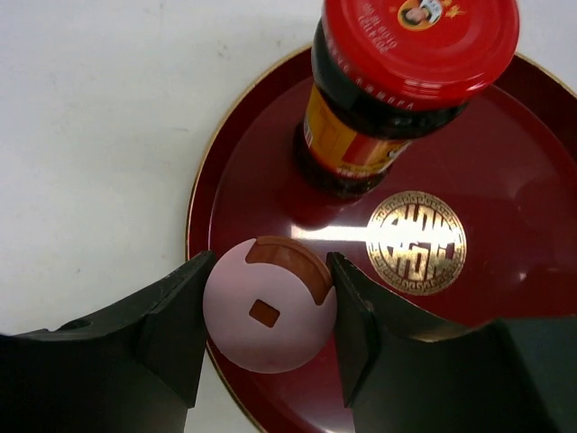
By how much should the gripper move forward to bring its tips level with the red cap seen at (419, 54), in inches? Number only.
1
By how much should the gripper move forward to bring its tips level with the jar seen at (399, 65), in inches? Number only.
1
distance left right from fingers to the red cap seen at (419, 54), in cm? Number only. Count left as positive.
-5
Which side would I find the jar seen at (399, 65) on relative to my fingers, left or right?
right
